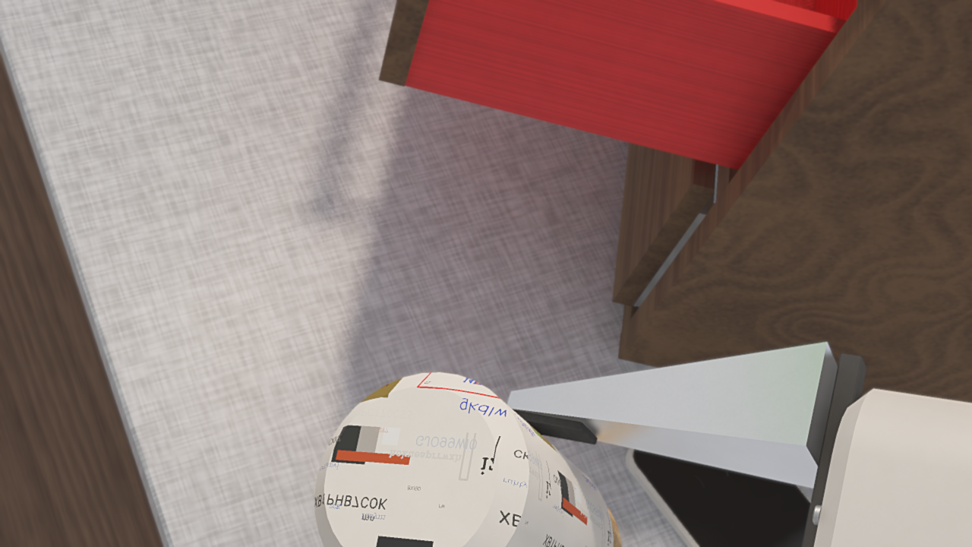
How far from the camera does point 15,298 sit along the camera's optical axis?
4.583 ft

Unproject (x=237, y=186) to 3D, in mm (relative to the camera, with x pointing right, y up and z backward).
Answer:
(-138, 48, -744)

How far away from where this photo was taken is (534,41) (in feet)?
1.843

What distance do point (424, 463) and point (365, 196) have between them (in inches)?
17.02

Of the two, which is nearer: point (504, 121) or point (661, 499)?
point (661, 499)

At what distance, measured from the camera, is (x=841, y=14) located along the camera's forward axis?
2.082 ft

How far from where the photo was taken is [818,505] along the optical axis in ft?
1.081

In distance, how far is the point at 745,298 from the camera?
67.0 cm

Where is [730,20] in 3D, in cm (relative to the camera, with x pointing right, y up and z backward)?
(9.8, 10.1, -53.4)

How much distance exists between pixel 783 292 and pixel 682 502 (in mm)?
128

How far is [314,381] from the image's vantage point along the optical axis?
2.297ft

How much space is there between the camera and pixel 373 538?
13.25 inches

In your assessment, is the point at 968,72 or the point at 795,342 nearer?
the point at 968,72

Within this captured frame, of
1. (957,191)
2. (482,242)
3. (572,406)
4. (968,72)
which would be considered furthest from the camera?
(482,242)

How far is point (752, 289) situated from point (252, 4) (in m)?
0.351

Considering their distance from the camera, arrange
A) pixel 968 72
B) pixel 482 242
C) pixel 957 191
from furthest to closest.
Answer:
pixel 482 242, pixel 957 191, pixel 968 72

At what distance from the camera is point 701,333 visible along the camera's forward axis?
708 millimetres

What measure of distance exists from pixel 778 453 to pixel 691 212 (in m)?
0.316

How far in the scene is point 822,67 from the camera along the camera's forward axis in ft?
1.725

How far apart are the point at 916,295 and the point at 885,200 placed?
0.084 metres

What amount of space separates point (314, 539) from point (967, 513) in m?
0.409

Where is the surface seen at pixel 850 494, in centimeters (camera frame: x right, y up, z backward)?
(8.8, -5.3, -32.3)
